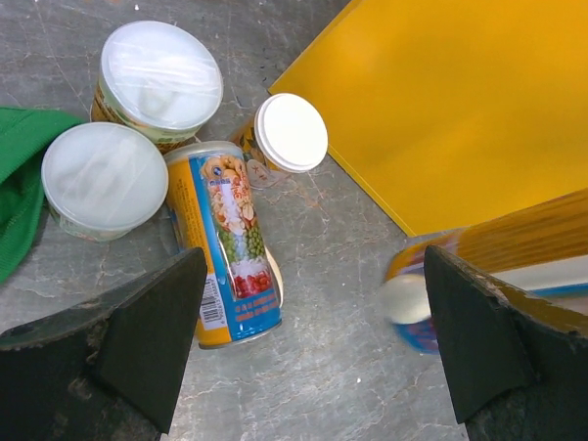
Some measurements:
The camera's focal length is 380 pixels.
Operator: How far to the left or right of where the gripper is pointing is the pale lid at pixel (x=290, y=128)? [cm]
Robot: left by 1.9
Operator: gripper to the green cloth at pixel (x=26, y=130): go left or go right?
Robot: left
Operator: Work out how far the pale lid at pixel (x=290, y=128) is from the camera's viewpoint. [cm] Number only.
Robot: 30.6
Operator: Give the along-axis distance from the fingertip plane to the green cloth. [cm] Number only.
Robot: 10.3
